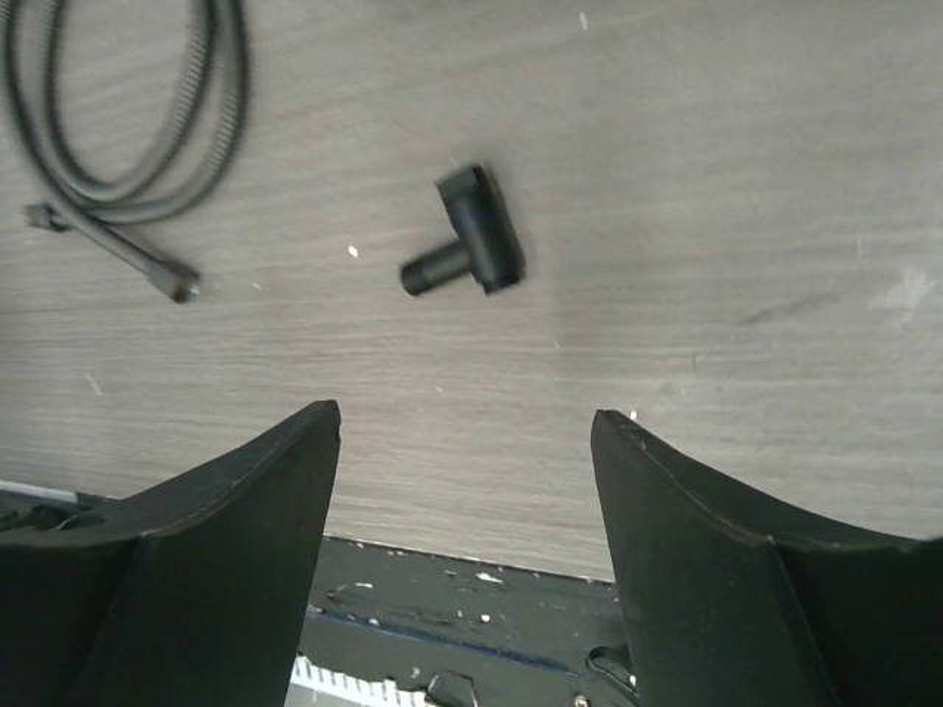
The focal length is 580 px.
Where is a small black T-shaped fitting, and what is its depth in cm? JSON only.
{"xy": [486, 251], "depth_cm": 28.6}
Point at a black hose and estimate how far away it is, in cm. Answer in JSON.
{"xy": [86, 205], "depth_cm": 40.8}
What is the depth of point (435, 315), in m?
0.328
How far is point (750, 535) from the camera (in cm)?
6.8
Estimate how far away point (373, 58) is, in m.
0.313
